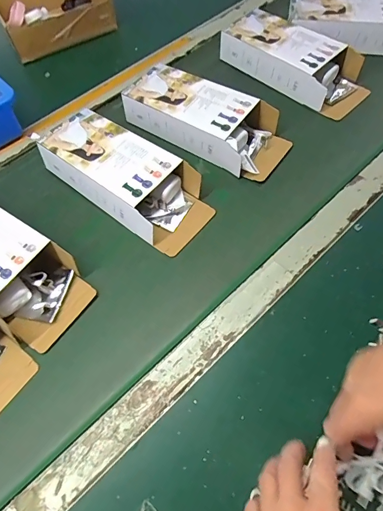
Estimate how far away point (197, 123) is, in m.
0.538
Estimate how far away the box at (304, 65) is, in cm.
62.3
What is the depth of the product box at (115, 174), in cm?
51.1
